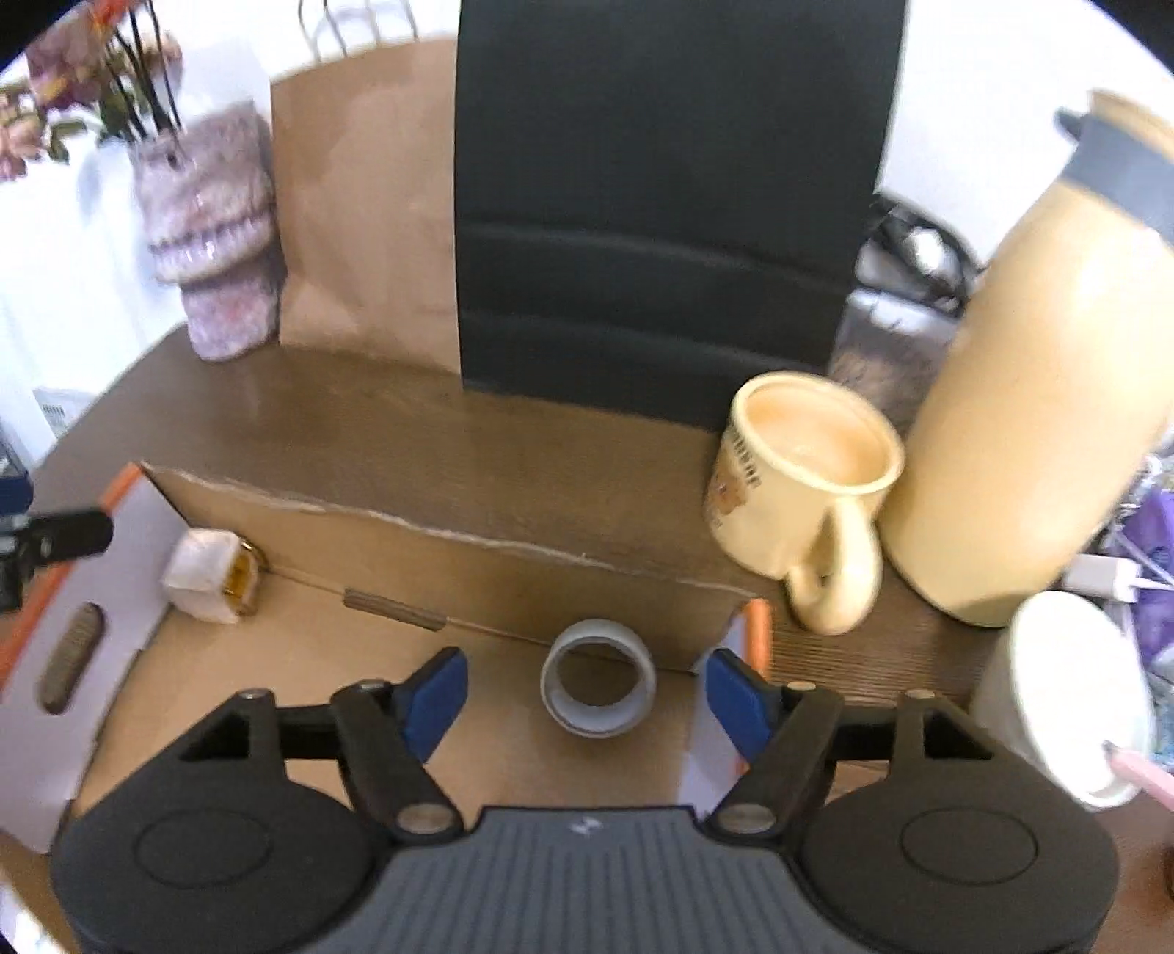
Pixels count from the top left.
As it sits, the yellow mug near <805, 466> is 7.7 centimetres tall.
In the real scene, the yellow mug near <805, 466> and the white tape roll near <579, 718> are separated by 18.8 centimetres, point to point.
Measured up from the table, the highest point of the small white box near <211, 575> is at 3.6 centimetres.
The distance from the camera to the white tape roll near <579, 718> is 21.7 centimetres.
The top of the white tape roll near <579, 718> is 4.5 centimetres above the table.
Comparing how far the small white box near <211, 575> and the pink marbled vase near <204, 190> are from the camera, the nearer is the small white box.
